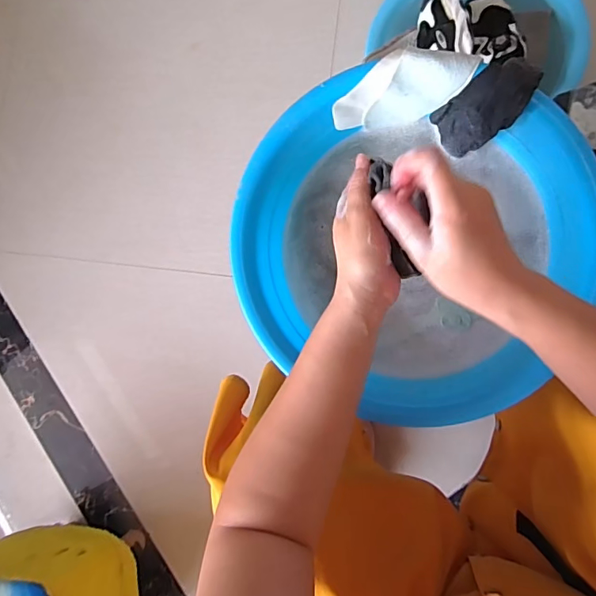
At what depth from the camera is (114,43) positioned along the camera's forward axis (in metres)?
1.032

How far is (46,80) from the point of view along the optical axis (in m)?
1.057

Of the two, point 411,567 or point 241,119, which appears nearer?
point 411,567

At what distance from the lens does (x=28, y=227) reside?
103.8cm

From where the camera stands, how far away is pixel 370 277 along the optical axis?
35.4 centimetres

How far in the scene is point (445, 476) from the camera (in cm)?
82.3

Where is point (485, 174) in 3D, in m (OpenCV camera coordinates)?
(0.208, -0.137, 0.487)

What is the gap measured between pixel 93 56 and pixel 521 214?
101.5cm

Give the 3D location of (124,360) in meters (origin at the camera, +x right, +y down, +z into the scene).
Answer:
(-0.360, 0.129, 0.972)

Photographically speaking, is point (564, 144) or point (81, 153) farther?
point (81, 153)

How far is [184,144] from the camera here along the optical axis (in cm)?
94.2

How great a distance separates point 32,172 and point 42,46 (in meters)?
0.310

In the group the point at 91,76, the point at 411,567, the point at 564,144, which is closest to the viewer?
the point at 564,144

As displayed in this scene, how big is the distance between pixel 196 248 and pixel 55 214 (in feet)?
1.143

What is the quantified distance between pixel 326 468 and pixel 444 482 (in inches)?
21.27

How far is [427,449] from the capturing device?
835 mm

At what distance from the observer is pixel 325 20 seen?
0.908m

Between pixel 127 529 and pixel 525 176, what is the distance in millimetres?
963

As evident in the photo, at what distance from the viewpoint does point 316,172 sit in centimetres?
53.8

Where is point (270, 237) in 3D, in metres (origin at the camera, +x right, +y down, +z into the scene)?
(-0.031, -0.071, 0.527)

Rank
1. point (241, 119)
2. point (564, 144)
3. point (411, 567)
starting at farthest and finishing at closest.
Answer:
point (241, 119) > point (411, 567) > point (564, 144)

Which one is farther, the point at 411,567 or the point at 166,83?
the point at 166,83

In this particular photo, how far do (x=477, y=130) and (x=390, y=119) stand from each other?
10.0cm
